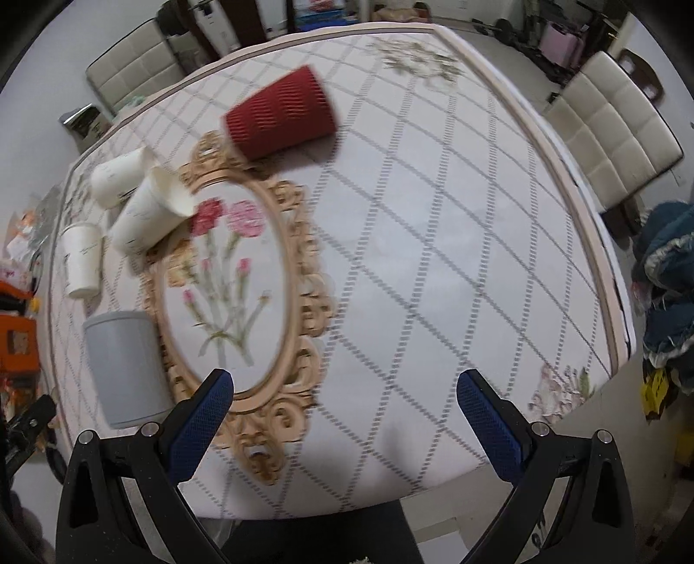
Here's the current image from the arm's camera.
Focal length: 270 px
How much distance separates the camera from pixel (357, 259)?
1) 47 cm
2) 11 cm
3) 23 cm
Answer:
3
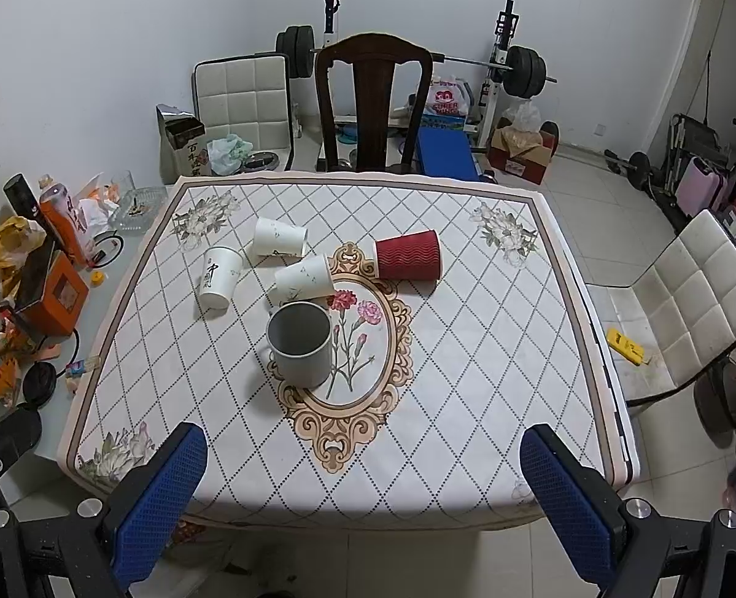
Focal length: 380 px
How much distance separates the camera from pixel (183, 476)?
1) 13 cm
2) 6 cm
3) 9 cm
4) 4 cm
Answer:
3
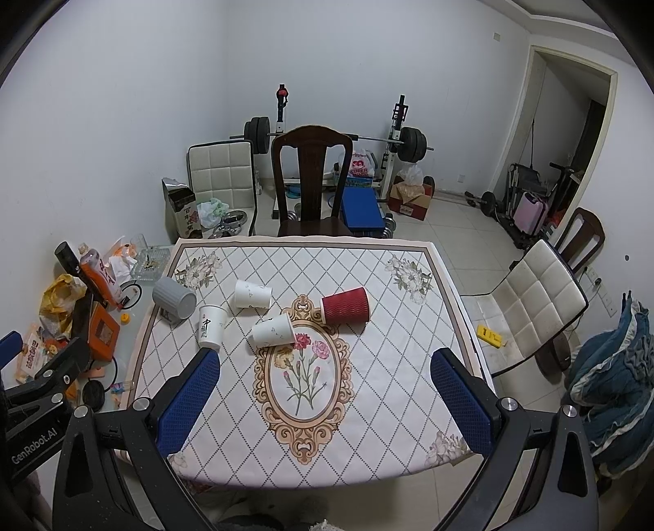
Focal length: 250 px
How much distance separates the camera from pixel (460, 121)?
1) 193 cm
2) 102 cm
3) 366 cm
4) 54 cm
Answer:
1
